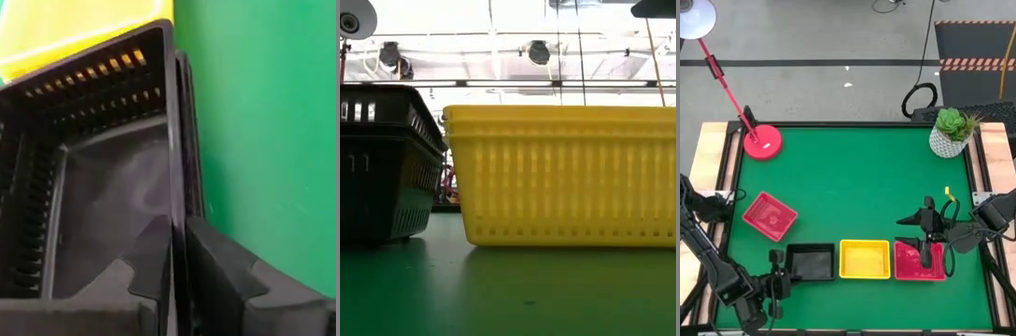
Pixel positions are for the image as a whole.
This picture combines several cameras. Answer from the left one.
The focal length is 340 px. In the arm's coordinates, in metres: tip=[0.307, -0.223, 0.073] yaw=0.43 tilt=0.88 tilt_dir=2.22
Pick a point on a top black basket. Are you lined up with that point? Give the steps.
Top black basket: pixel (80, 183)
Spot straight below the gripper: (206, 281)
Gap right in the picture ≈ -0.068 m
Gap up in the picture ≈ 0.059 m
Picture right, in the arm's axes = (cos(yaw), sin(yaw)) = (cos(0.43), sin(0.43)) = (0.909, 0.417)
Picture up, in the arm's axes = (-sin(yaw), cos(yaw)) = (-0.417, 0.909)
Move = gap right * picture right + gap up * picture up = -0.068 * (0.909, 0.417) + 0.059 * (-0.417, 0.909) = (-0.086, 0.025) m
Goal = tip + move = (0.307, -0.223) + (-0.086, 0.025) = (0.221, -0.198) m
Length of the move = sqrt((-0.086)^2 + 0.025^2) = 0.090 m
Lined up (within 0.02 m)? 0.090 >= 0.02, so no
